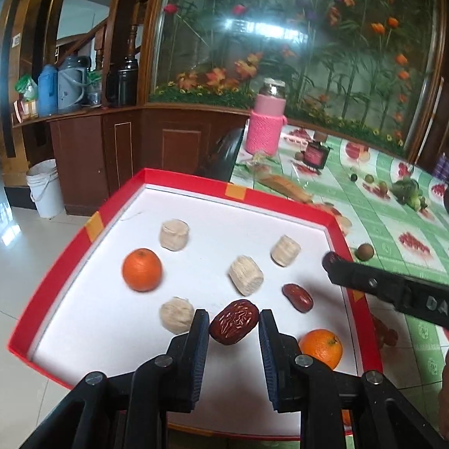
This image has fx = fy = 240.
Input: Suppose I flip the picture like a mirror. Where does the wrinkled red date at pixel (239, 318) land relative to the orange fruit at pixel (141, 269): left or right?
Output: Left
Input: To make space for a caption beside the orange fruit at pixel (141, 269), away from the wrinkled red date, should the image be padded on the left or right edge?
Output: Left
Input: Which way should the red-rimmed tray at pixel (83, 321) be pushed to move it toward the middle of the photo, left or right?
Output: Right
